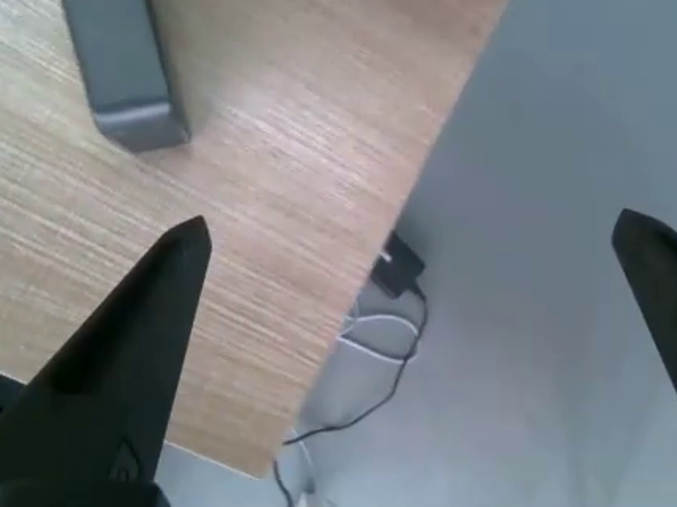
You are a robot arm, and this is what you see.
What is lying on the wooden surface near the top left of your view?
A dark grey, block-shaped object is on the wooden surface.
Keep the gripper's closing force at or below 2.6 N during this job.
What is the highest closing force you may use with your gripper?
The highest closing force allowed is 2.6 N.
Depth to the point at pixel (117, 54), please. (in centimeters) Format: JSON
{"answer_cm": 23.2}
closer one? pixel (573, 299) / pixel (201, 195)
Format: JSON
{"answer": "pixel (201, 195)"}
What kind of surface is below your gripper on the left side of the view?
A light wood-grain tabletop
Based on this photo, what's the distance between pixel (171, 32) and pixel (573, 299)? (in centimeters) Format: JSON
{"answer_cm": 106.5}
Does pixel (171, 32) sit beyond the 10 cm mark from the camera? Format: JSON
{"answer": true}
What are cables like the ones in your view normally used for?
They are normally used to carry power or data to devices.
